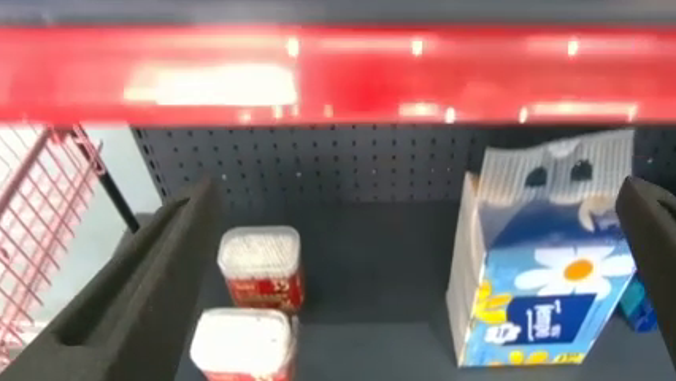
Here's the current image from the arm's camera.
Is point (x=69, y=81) more distant from the camera than 10 cm?
A) No
B) Yes
Answer: B)
Along the viewing direction, how far away is point (x=59, y=194)?
A) 56.3 cm
B) 27.3 cm
Answer: A)
What's the range from the camera to point (x=354, y=189)?
A) 38.5 cm
B) 20.8 cm
C) 71.4 cm
Answer: C)
Measure how far point (x=343, y=151) and point (x=343, y=256) are from each other.
A) 6.8 cm
B) 9.5 cm
C) 4.8 cm
D) 13.3 cm
Answer: D)
What distance separates point (x=354, y=189) from point (x=59, y=194)?
A) 34.7 cm
B) 18.5 cm
Answer: A)
